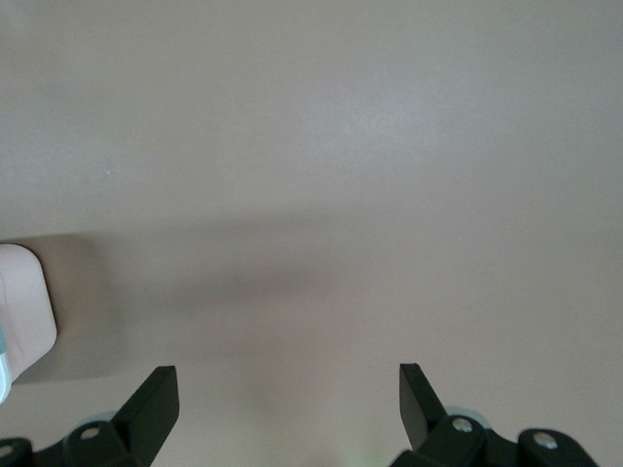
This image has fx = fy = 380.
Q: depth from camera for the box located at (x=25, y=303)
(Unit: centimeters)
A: ~55.8 centimeters.
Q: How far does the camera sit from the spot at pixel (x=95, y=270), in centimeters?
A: ~61.9 centimeters.
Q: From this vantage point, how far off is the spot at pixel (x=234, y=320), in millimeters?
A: ~626 millimeters.
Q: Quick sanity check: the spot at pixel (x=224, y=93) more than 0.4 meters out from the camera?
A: Yes.
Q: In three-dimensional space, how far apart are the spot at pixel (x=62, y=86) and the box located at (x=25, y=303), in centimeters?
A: ~33.2 centimeters.
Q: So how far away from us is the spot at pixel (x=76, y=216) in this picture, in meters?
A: ~0.603 meters.
